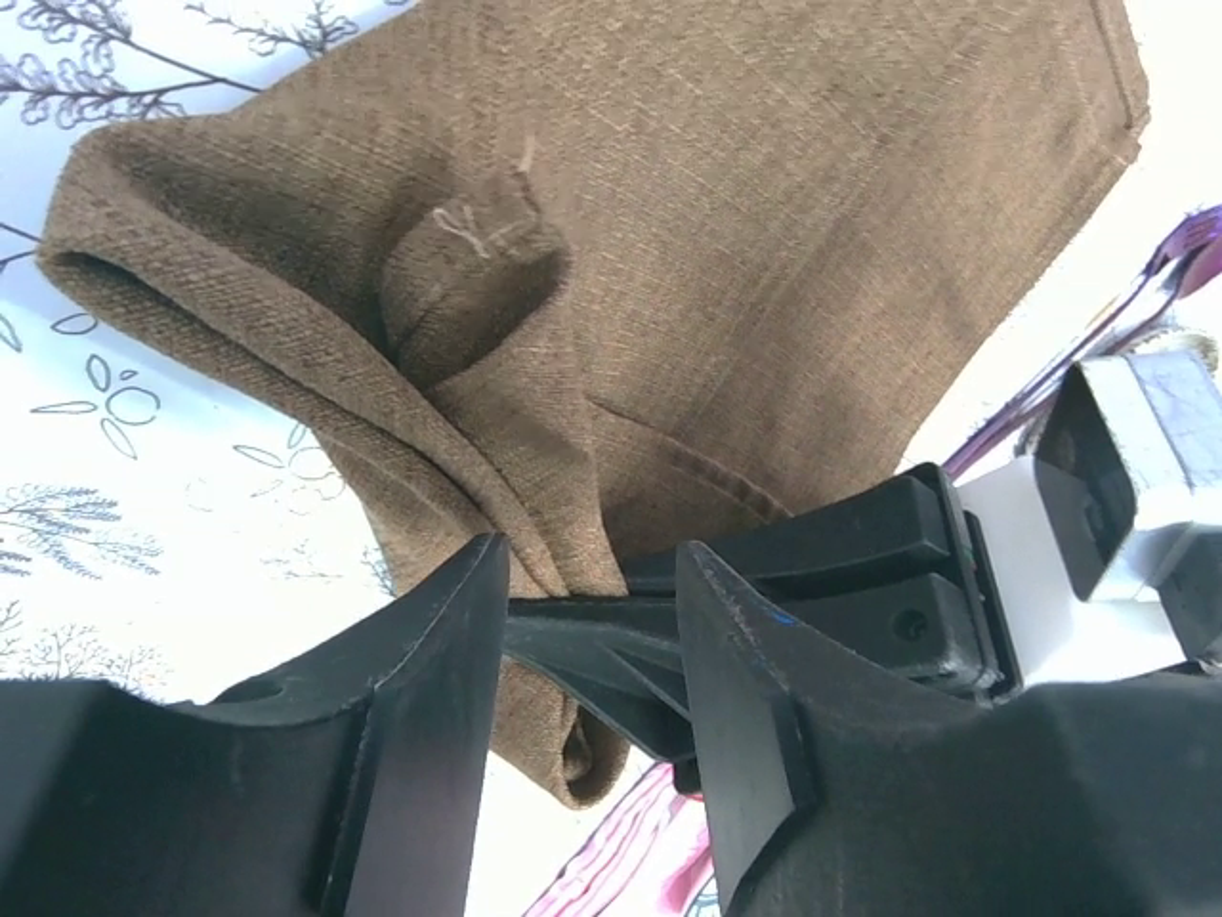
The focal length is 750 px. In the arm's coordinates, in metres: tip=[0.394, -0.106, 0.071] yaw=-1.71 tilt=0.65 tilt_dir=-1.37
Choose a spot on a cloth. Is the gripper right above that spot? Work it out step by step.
Cloth: at (604, 285)
Going straight down, the gripper lands at: (535, 501)
Offset right in the image ≈ 0.036 m
Offset up in the image ≈ 0.031 m
Image right, in the arm's axes = (cos(yaw), sin(yaw)) = (cos(-1.71), sin(-1.71)) = (-0.139, -0.990)
Image up, in the arm's axes = (-sin(yaw), cos(yaw)) = (0.990, -0.139)
Move = offset right · image right + offset up · image up = 0.036 · (-0.139, -0.990) + 0.031 · (0.990, -0.139) = (0.026, -0.040) m
Target = tip + move = (0.394, -0.106) + (0.026, -0.040) = (0.420, -0.146) m
Distance to move = √(0.026² + (-0.040)²) = 0.048 m
Lined up (within 0.02 m)? 0.048 ≥ 0.02, so no
